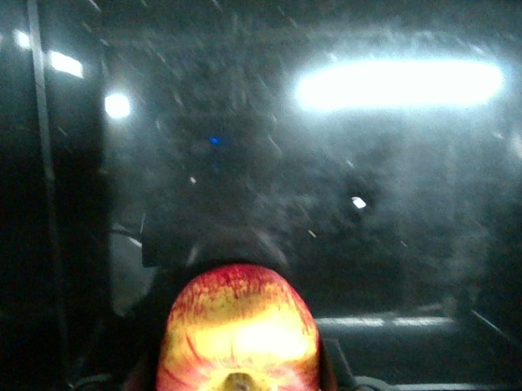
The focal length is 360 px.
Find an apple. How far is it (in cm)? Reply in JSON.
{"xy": [239, 359], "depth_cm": 12.7}
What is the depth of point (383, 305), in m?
0.197
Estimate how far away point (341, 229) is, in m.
0.183
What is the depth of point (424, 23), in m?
0.159
